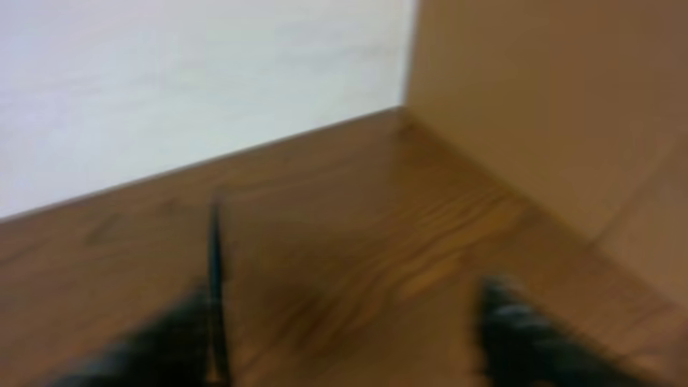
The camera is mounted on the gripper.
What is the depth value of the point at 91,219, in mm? It's 468 millimetres away.
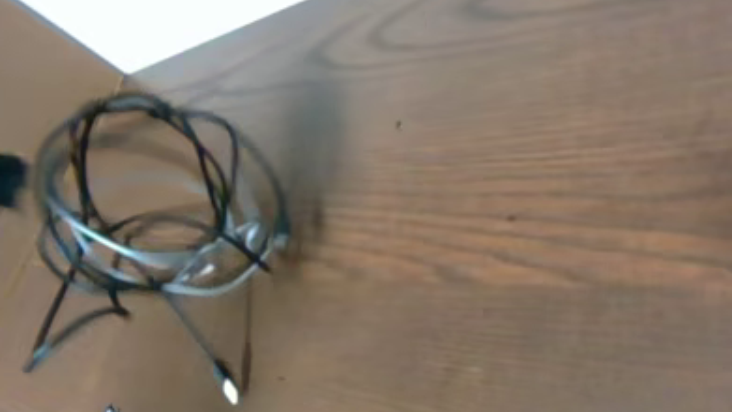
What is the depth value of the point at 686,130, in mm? It's 321 millimetres away.
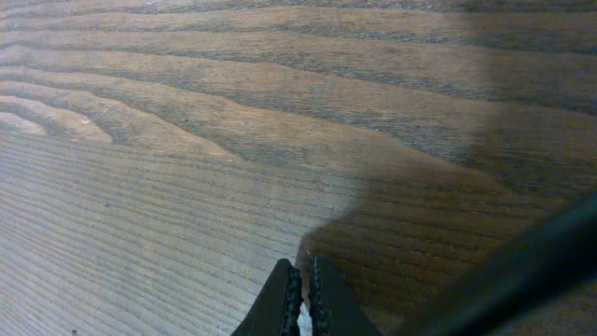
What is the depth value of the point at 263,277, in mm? It's 105 millimetres away.
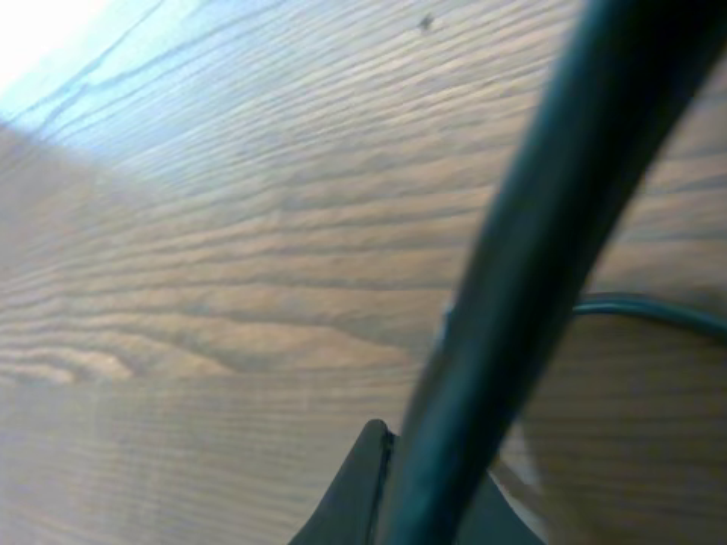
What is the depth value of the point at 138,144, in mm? It's 334 millimetres away.
